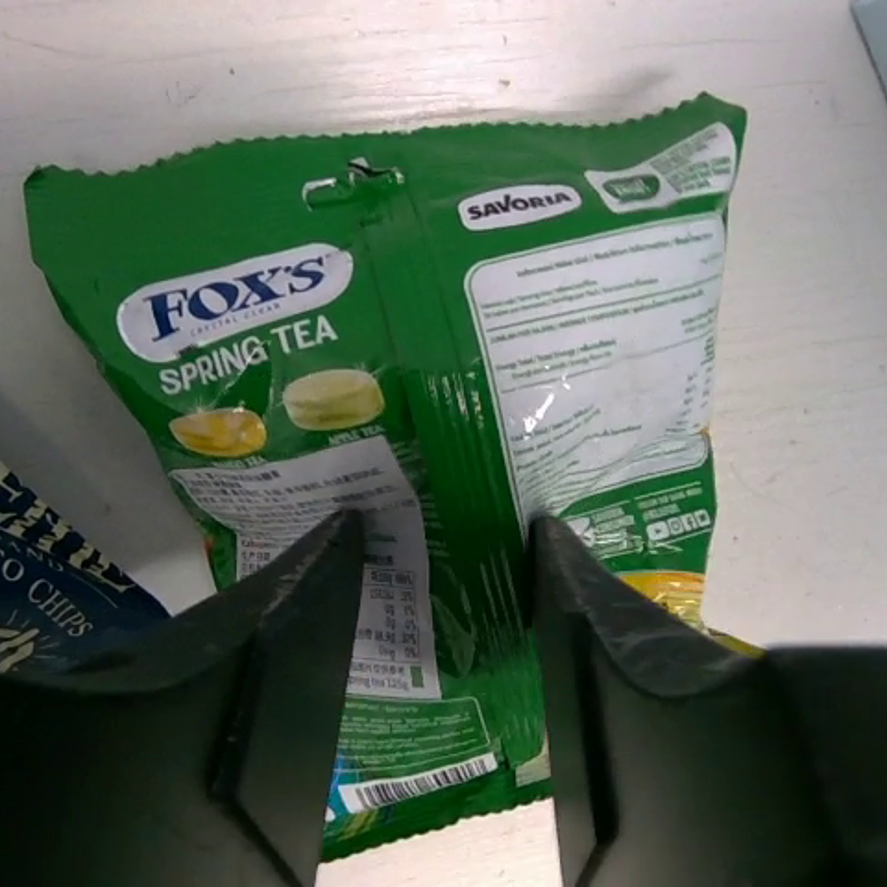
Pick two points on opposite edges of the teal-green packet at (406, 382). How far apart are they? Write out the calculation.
True span: about 15.3 cm
Edge pixels: (382, 135), (450, 821)
Apparent span = sqrt((450 - 382)^2 + (821 - 135)^2) = 689 px
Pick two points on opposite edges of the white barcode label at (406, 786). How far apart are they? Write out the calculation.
True span: about 3.6 cm
Edge pixels: (342, 800), (496, 767)
Apparent span = sqrt((496 - 342)^2 + (800 - 767)^2) = 157 px
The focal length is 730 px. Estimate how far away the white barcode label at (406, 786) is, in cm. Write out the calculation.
Distance = focal length * true span / apparent span = 730 * 3.6 / 157 = 16.7 cm
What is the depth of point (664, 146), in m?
0.14
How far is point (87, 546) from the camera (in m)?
0.14
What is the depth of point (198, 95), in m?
0.14
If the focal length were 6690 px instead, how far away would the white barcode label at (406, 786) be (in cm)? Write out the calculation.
Distance = focal length * true span / apparent span = 6690 * 3.6 / 157 = 153.4 cm
